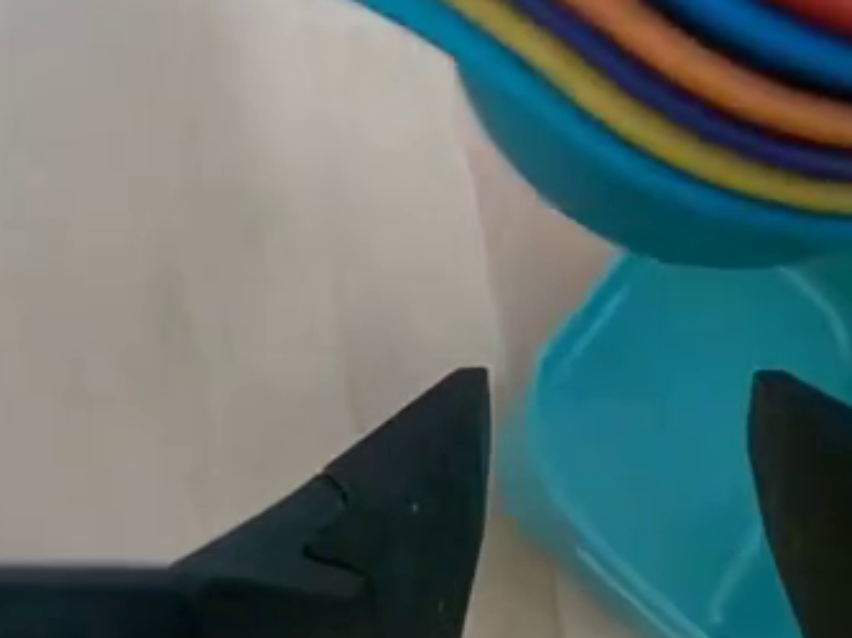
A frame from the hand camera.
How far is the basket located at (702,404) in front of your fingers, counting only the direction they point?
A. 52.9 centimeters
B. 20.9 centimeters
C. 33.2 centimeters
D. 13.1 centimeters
D.
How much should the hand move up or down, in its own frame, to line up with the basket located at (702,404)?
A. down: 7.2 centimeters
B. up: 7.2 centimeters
A.
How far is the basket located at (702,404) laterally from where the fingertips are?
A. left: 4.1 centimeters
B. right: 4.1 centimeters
B.
